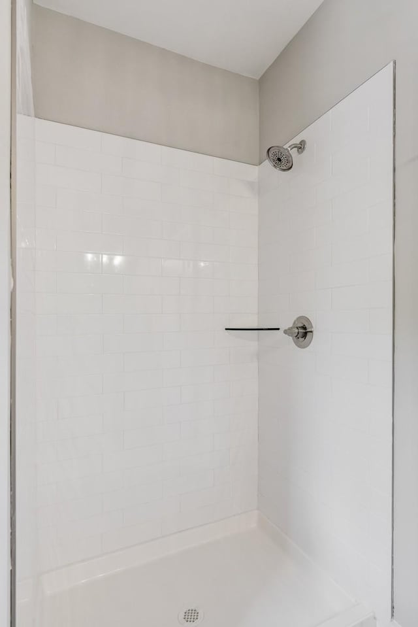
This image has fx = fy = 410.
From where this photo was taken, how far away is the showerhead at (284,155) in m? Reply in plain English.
2.0 m, roughly.
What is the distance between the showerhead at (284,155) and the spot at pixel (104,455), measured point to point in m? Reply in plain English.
My estimate is 1.7 m.
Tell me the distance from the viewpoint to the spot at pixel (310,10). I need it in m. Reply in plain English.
Depth: 1.9 m.
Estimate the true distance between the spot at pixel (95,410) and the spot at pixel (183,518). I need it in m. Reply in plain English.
0.8 m or so.
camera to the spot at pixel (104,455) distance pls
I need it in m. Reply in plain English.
2.0 m or so.
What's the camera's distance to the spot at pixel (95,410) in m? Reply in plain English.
Roughly 2.0 m.
